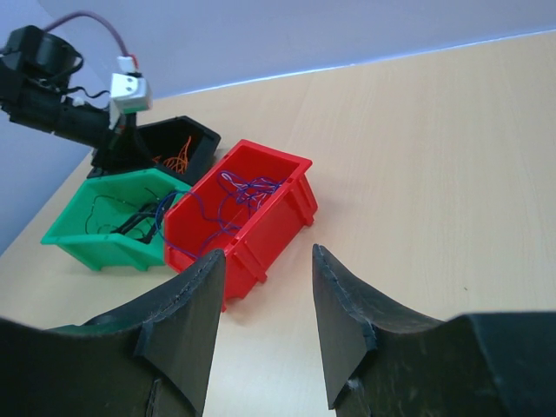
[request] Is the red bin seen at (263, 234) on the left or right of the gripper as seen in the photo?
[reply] Left, as far as I can tell.
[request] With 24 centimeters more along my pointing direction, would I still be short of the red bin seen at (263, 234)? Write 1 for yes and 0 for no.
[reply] 0
